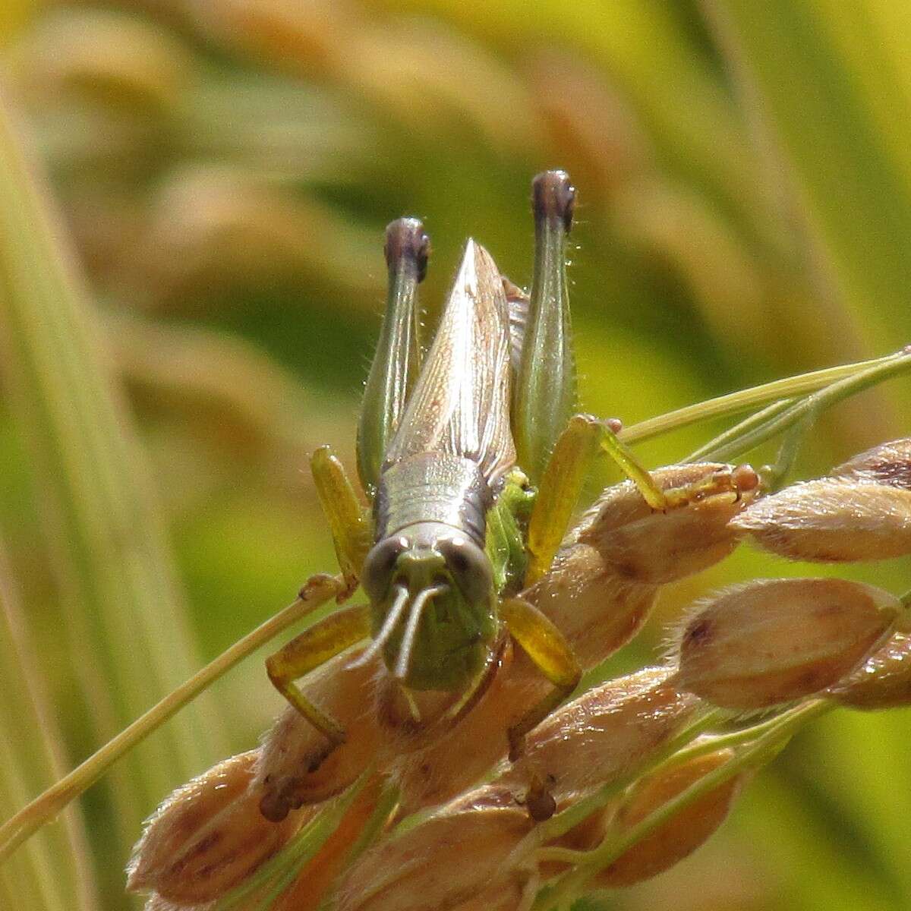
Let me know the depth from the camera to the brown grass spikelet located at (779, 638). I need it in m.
0.056 m.
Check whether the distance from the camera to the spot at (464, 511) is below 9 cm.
Yes.
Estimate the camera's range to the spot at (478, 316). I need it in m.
0.076 m.
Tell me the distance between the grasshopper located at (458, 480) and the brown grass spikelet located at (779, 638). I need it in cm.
1.7 cm.
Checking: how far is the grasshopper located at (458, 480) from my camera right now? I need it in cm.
7.0 cm.
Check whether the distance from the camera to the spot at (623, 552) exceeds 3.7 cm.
Yes.
